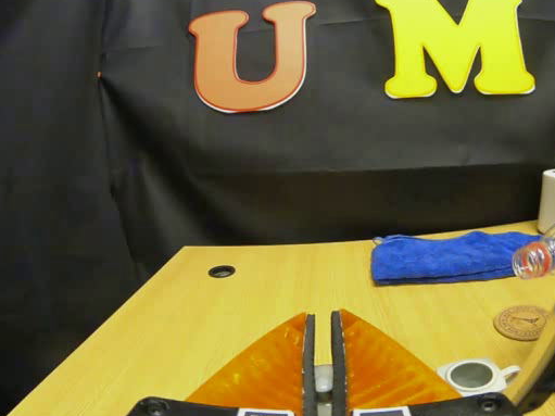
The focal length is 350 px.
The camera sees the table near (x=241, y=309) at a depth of 0.505 m.
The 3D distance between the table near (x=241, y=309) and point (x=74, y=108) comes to 0.617 m.
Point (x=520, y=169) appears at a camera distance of 0.606 m.
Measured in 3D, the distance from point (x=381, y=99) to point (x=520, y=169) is 0.354 m.
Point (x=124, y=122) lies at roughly 0.770 m from the camera.
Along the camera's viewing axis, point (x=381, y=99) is 0.648 m out.
